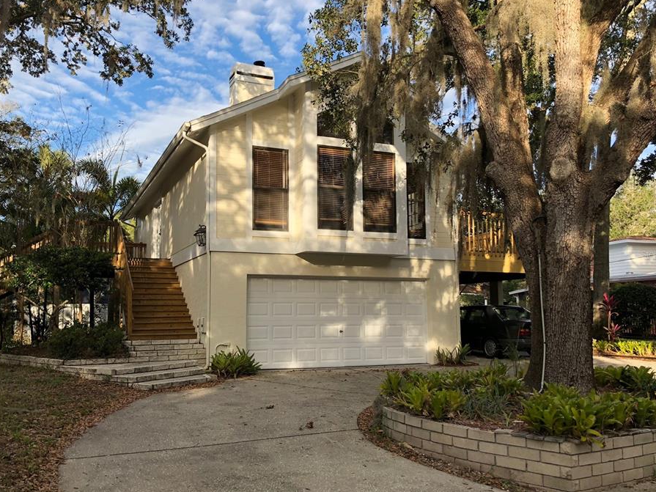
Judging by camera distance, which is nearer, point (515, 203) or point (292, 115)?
point (515, 203)

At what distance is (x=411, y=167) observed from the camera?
12.6m

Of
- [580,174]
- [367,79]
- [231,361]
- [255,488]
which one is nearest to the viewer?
[255,488]

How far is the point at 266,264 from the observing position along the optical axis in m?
11.2

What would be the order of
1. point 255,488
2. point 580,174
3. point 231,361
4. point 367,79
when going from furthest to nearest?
point 231,361 → point 367,79 → point 580,174 → point 255,488

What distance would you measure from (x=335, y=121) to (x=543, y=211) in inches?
217

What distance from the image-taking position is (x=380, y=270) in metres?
12.3

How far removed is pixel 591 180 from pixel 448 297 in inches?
295

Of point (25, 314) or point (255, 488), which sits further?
point (25, 314)

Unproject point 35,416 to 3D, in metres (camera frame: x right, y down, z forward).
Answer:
(-3.38, 1.97, 6.03)

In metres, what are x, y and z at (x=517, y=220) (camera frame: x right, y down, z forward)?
(2.17, -0.29, 6.21)

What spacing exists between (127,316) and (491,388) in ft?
27.3

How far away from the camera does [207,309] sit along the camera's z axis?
420 inches

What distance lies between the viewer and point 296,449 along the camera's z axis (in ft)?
17.2

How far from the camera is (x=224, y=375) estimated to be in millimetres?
9944

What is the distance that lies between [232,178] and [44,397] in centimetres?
562

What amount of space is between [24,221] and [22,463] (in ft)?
42.4

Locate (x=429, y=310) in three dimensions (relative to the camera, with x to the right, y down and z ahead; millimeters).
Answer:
(2410, 1543, 12811)

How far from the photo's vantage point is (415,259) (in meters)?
12.7

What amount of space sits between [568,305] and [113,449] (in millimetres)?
4755

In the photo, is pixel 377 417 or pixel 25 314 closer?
pixel 377 417

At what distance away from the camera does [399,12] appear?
791 centimetres

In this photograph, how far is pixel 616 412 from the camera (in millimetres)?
4534
